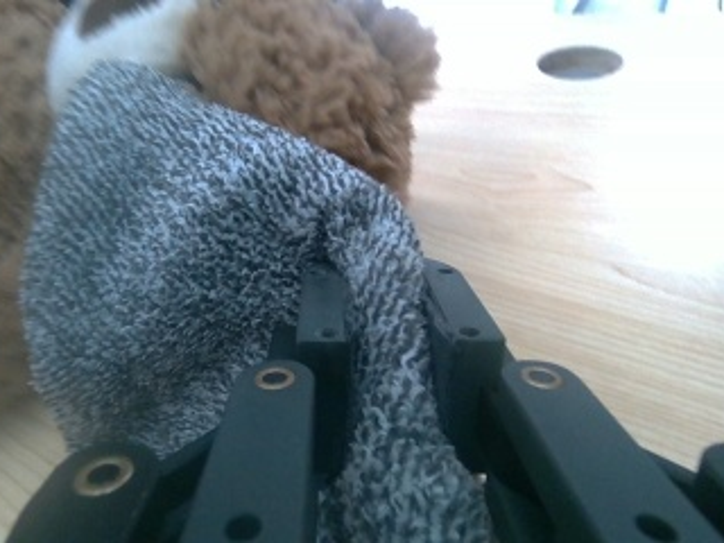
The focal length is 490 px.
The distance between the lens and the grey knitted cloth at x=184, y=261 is 3.7 inches.
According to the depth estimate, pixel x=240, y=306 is 3.9 inches from the camera.
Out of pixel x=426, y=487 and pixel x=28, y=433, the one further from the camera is pixel x=28, y=433.
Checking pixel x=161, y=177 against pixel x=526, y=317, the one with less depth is pixel x=161, y=177.
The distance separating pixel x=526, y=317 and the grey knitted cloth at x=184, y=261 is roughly 5.2 inches.
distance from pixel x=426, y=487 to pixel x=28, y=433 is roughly 6.8 inches
